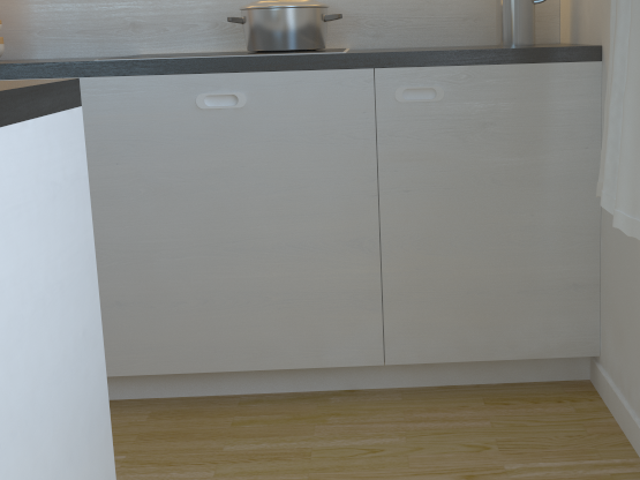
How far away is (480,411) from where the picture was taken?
106 inches

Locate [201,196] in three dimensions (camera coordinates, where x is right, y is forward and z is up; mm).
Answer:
(-312, 2744, 115)

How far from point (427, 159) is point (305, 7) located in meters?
0.75

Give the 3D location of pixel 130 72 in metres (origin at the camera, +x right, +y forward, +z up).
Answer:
(-0.48, 2.69, 0.43)

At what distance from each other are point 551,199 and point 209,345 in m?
1.01

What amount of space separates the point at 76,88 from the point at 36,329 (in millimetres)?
384

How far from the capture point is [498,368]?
290cm

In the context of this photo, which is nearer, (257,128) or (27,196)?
(27,196)

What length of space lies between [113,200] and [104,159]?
0.36 ft

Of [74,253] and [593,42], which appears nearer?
[74,253]

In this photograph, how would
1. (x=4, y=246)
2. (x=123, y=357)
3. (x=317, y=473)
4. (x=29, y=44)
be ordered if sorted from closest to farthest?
(x=4, y=246)
(x=317, y=473)
(x=123, y=357)
(x=29, y=44)

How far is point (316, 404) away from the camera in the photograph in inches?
111

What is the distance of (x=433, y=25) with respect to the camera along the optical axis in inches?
126

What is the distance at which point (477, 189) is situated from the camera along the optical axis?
2706 millimetres

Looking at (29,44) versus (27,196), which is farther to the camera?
(29,44)

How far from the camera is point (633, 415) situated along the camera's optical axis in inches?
94.7

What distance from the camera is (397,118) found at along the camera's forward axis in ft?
8.79

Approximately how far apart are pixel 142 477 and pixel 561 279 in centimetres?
120

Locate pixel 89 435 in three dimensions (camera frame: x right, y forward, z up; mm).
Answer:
(-324, 1481, -276)

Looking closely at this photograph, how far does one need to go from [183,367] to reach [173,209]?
0.44m

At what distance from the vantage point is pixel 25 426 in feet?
4.02

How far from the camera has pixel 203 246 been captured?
2770 mm

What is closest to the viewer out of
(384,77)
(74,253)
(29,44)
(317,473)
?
(74,253)
